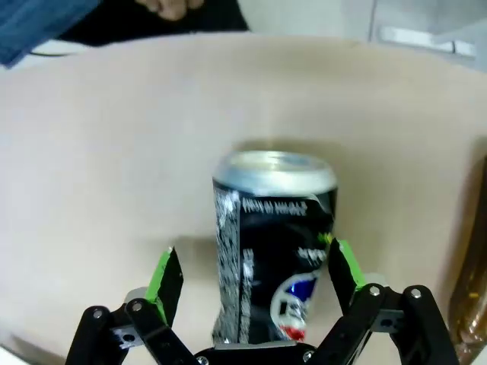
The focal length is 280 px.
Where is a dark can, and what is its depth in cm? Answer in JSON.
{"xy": [276, 197], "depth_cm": 9.8}
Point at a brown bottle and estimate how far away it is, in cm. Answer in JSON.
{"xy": [467, 318], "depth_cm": 12.7}
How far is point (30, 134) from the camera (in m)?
0.156
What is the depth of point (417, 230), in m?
0.143
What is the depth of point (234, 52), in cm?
13.1
